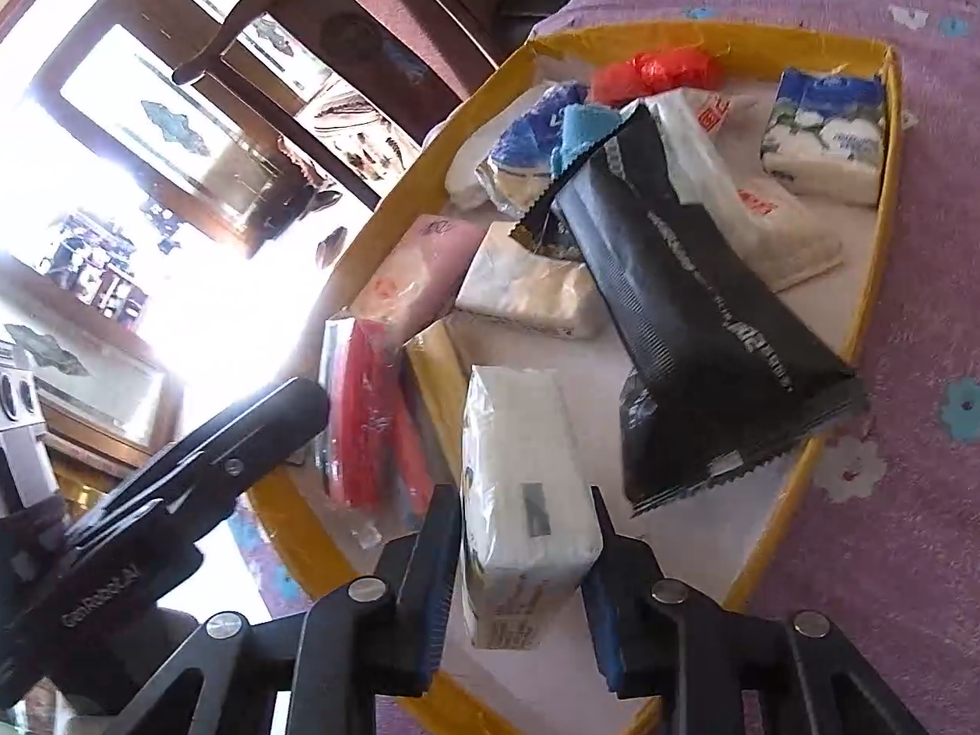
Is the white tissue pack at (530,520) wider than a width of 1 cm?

Yes

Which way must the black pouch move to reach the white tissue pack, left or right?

left

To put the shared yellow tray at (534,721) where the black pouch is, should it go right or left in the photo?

right

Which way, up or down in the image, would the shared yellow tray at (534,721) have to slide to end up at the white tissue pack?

up

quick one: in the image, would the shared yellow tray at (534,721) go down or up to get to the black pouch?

up

